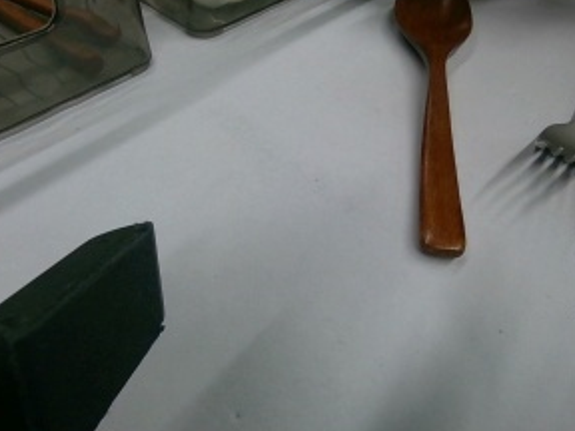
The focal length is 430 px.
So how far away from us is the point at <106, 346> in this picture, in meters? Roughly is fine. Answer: 0.07m
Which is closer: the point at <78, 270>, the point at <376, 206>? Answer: the point at <78, 270>
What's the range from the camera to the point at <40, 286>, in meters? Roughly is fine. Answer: 0.07m
